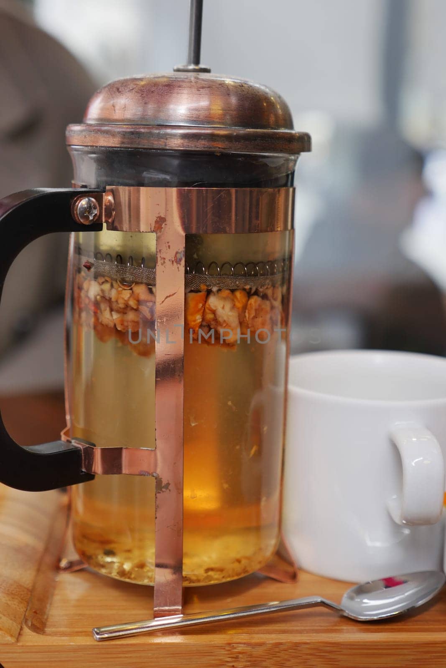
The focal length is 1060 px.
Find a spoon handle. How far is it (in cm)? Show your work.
Location: (209, 616)
Opposite edges: (93, 634), (340, 606)
Size in the image = sqrt((340 - 93)**2 + (634 - 606)**2) = 249 px
True size ~ 9.8 cm
Depth = focal length * true size / size in the image = 1060 * 9.8 / 249 = 41.7 cm
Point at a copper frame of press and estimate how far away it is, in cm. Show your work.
Location: (169, 356)
Opposite edges: (156, 616), (196, 189)
Size in the image = sqrt((196 - 156)**2 + (616 - 189)**2) = 429 px
True size ~ 16.7 cm
Depth = focal length * true size / size in the image = 1060 * 16.7 / 429 = 41.3 cm
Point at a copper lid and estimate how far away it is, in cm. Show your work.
Location: (188, 115)
Opposite edges: (68, 125), (309, 135)
Size in the image = sqrt((309 - 68)**2 + (135 - 125)**2) = 241 px
True size ~ 9.1 cm
Depth = focal length * true size / size in the image = 1060 * 9.1 / 241 = 40.0 cm
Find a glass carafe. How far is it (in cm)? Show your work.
Location: (210, 374)
Opposite edges: (177, 153), (184, 581)
Size in the image = sqrt((184 - 177)**2 + (581 - 153)**2) = 428 px
True size ~ 17.4 cm
Depth = focal length * true size / size in the image = 1060 * 17.4 / 428 = 43.1 cm
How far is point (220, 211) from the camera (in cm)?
40.4
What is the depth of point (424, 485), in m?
0.419
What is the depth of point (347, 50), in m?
0.572
